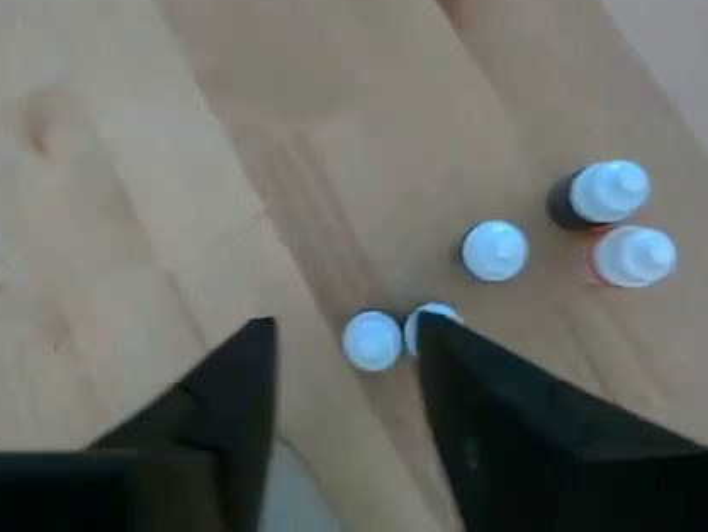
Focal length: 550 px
The approach depth from the fingertips to the white-capped bottle located at 598,198 is about 5 cm.
With respect to the gripper tips, the lateral displacement of the white-capped bottle located at 598,198 is 8 cm right.
